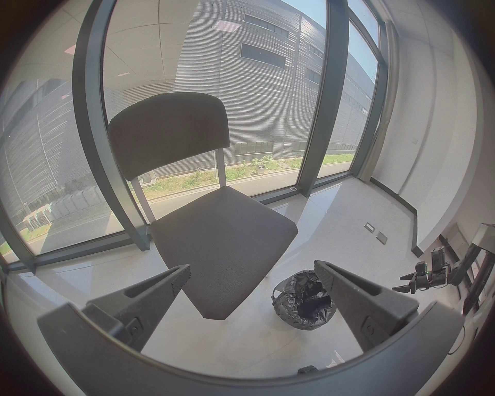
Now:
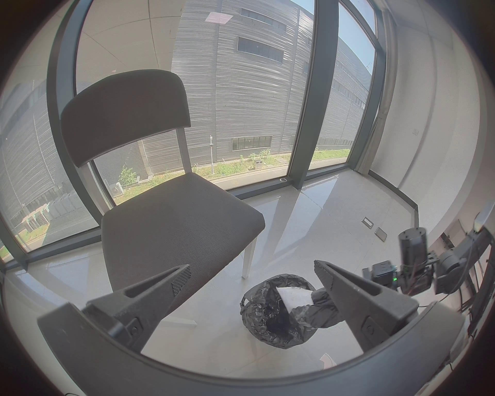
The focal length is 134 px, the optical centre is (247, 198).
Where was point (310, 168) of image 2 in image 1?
[318, 176]
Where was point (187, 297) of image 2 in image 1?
[254, 287]
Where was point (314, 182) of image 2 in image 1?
[320, 190]
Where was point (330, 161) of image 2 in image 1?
[332, 167]
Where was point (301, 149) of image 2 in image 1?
[311, 158]
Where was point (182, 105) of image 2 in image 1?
[224, 128]
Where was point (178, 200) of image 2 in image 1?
[226, 212]
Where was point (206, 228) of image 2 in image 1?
[257, 235]
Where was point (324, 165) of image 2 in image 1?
[328, 173]
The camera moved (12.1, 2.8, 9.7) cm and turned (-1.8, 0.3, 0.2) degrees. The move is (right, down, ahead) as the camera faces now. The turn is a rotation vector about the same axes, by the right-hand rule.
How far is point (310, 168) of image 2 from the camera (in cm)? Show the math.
Same point in image 1: (318, 176)
Lens distortion: too large to triangulate
Estimated depth ≈ 143.9 cm
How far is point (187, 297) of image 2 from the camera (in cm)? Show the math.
Same point in image 1: (254, 287)
Lens distortion: too large to triangulate
Estimated depth ≈ 18.9 cm
